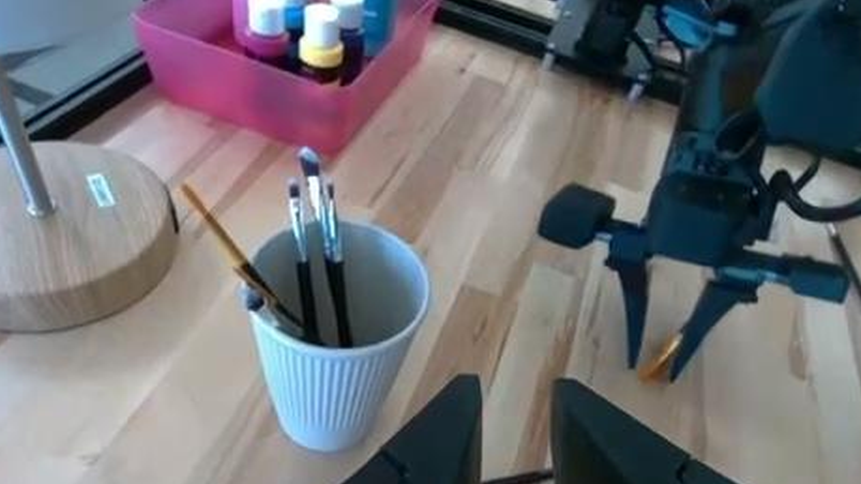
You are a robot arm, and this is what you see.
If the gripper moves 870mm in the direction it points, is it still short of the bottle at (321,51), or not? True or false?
false

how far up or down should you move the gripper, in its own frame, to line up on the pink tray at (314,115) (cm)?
3.6cm up

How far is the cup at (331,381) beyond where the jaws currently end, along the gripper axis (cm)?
14.3cm

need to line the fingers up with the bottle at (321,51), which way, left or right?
left

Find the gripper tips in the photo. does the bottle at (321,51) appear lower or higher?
higher

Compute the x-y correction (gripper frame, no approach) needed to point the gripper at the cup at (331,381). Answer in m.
0.068m to the left and 0.066m down

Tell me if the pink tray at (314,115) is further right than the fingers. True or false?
false

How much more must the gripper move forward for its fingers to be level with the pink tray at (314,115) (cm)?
40.6cm

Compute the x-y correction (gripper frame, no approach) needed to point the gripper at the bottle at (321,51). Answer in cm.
12.1cm to the left and 8.3cm up

